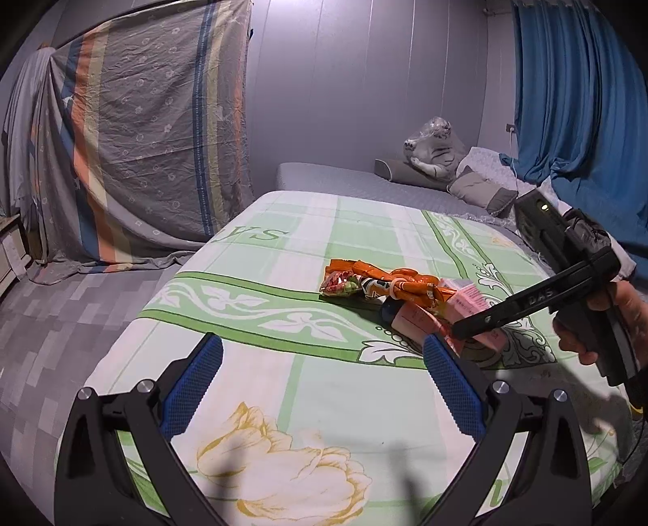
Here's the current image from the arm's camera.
* **range to the point at (495, 185):** 1.44 meters
* **camera range to the point at (282, 51):** 1.29 meters
* **camera range to the point at (165, 391):** 0.06 meters
* **proximity winner the point at (112, 298) vs the point at (447, 111):** the point at (112, 298)
